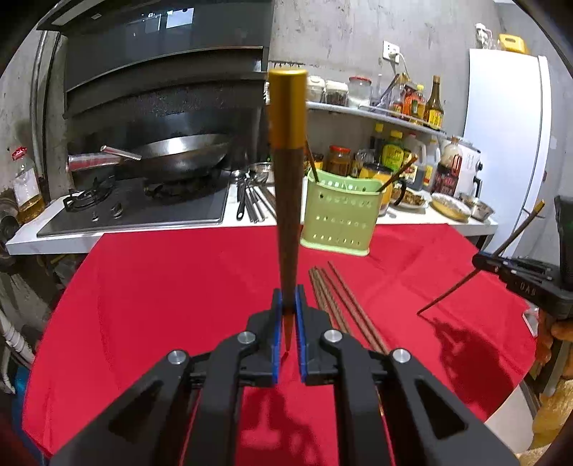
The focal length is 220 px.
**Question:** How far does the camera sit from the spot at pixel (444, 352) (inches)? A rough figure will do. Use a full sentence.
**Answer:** From where the picture was taken, the spot at pixel (444, 352) is about 9 inches away.

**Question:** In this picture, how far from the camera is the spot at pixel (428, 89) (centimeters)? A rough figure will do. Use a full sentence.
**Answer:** The z-distance from the camera to the spot at pixel (428, 89) is 70 centimeters.

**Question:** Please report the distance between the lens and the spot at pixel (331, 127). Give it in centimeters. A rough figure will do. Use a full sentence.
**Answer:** From the viewpoint of this photo, the spot at pixel (331, 127) is 78 centimeters away.

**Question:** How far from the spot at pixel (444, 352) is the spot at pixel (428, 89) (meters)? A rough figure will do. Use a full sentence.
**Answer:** The spot at pixel (428, 89) and the spot at pixel (444, 352) sit about 1.10 meters from each other.

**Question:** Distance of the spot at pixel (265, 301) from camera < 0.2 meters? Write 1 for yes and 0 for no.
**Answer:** 0

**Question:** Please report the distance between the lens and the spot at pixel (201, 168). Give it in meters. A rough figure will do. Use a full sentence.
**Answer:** The range from the camera to the spot at pixel (201, 168) is 0.54 meters.

